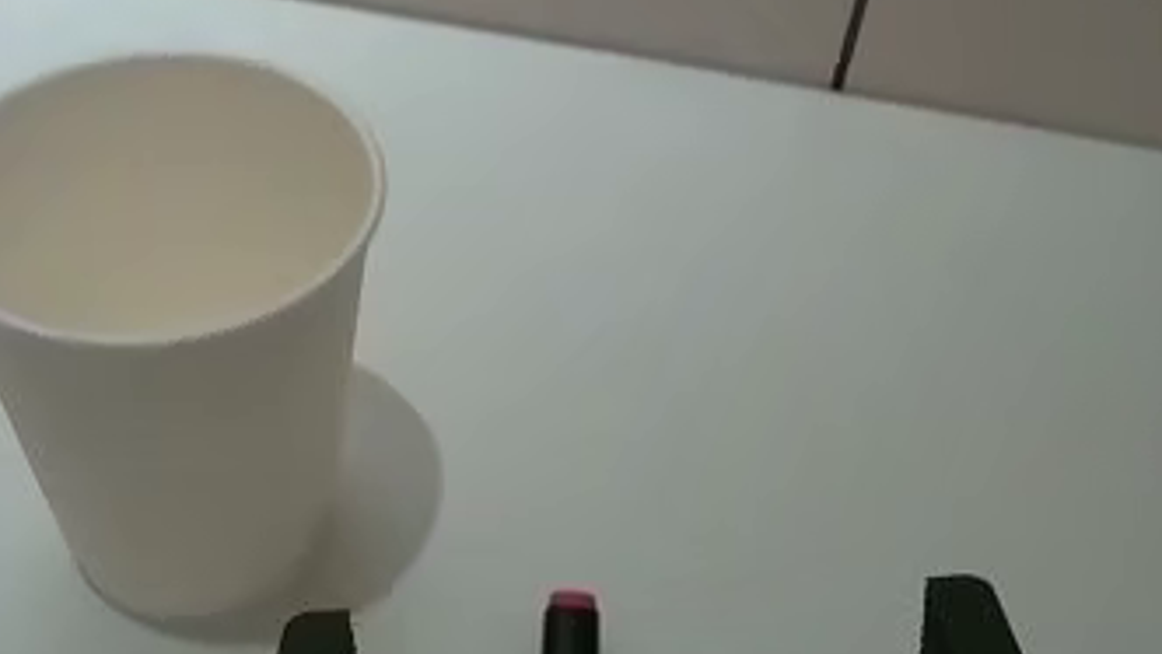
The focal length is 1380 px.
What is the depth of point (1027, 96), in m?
0.50
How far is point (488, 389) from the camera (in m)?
0.39
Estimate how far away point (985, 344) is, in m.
0.43
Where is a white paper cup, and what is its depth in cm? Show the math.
Pixel: (145, 229)
Opposite edges: (81, 69), (315, 531)
Size in the image = √((315 - 81)² + (531 - 69)²) = 518 px
Real size ≈ 11.6 cm
Distance = focal length · real size / size in the image = 1380 · 11.6 / 518 = 30.9 cm
